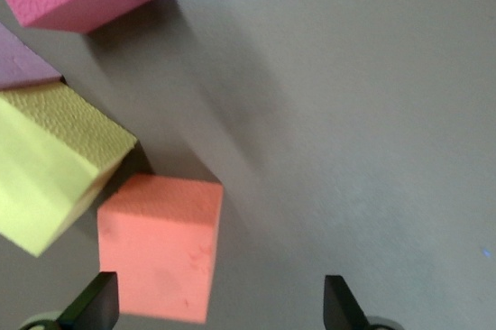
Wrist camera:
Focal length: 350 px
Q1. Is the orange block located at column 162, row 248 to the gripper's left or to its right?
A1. left

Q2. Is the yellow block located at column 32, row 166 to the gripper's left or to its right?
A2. left

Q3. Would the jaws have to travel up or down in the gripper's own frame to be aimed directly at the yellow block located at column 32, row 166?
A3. up

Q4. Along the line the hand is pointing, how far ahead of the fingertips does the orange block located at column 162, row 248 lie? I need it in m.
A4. 0.02 m

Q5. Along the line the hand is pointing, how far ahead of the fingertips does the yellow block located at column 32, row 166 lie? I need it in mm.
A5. 9 mm

